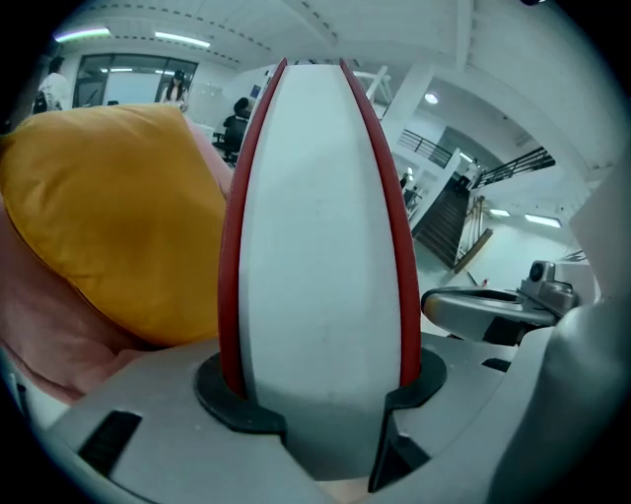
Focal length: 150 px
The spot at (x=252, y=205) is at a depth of 64mm.
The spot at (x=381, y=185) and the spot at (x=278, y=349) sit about 86mm from each other.
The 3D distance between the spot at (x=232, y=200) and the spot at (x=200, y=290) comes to 219mm.
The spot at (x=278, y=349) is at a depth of 53mm.
